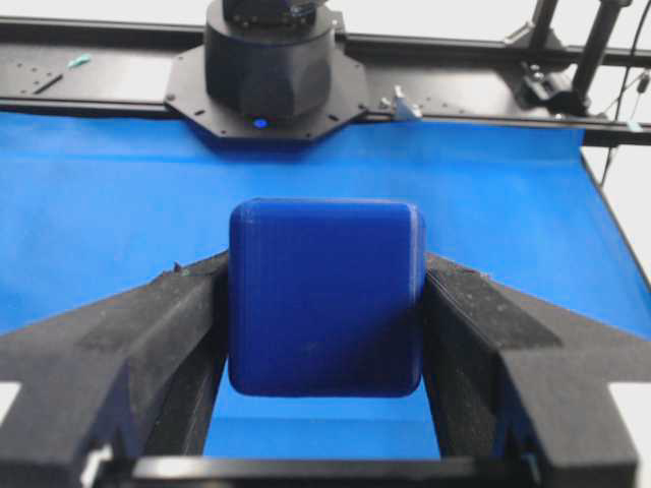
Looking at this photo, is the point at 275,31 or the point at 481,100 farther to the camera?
the point at 481,100

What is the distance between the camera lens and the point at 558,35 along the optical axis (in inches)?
31.51

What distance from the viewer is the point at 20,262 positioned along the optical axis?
1.611 ft

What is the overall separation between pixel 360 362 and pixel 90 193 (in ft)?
1.529

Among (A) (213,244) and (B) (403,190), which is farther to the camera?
(B) (403,190)

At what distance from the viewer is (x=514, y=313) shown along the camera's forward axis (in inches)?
4.24

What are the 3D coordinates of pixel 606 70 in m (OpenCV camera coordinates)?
(0.352, -0.204, 0.776)

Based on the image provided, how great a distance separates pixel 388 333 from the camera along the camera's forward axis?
0.136m

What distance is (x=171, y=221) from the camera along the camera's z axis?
534 millimetres

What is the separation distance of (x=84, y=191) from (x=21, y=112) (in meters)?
0.135

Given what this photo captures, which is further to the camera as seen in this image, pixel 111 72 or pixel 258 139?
pixel 111 72

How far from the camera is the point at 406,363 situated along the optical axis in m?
0.136

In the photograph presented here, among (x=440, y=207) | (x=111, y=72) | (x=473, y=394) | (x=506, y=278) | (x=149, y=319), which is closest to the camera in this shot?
(x=149, y=319)

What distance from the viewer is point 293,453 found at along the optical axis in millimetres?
396

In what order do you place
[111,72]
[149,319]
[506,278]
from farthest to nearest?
1. [111,72]
2. [506,278]
3. [149,319]

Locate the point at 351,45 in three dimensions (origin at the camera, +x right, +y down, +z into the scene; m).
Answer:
(0.043, -0.226, 0.752)

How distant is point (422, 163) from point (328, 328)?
0.495 m

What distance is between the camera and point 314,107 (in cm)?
62.0

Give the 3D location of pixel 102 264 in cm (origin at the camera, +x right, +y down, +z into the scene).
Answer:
(-16.2, 1.9, 49.5)

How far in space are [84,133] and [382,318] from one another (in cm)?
53.1

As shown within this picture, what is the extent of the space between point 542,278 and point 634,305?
0.071m

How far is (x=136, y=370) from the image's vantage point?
10.1cm

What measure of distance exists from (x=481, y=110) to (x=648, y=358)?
2.074ft
